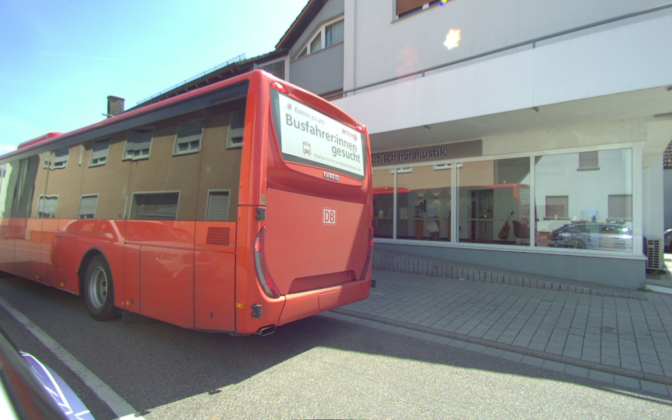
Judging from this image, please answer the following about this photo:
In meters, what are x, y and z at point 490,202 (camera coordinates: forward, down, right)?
(14.29, -0.26, 6.53)

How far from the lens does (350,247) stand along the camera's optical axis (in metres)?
4.14

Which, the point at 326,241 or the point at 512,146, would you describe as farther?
the point at 512,146

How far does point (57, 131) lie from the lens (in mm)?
6892

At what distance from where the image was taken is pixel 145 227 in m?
4.21

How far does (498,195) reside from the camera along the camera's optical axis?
13115 millimetres

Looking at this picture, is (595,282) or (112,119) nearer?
(112,119)

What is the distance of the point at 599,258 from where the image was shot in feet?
24.9

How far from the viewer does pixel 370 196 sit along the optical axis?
4755 millimetres

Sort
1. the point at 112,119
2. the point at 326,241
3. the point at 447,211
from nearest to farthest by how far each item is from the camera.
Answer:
1. the point at 326,241
2. the point at 112,119
3. the point at 447,211

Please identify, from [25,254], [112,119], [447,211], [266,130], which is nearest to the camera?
[266,130]

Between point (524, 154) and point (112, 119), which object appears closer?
point (112, 119)

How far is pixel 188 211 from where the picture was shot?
373 centimetres

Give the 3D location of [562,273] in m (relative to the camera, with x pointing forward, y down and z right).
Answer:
(8.00, 1.45, 5.32)

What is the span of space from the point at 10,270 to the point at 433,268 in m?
9.34

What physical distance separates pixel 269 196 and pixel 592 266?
785 cm

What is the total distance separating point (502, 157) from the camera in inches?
350

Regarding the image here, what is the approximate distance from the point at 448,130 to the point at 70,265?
8045 millimetres

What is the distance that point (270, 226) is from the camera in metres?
3.11

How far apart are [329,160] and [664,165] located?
11.6m

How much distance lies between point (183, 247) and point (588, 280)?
8351 millimetres

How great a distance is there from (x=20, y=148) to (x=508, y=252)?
11760 millimetres

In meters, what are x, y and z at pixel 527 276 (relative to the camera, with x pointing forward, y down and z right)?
(7.93, 1.49, 4.48)
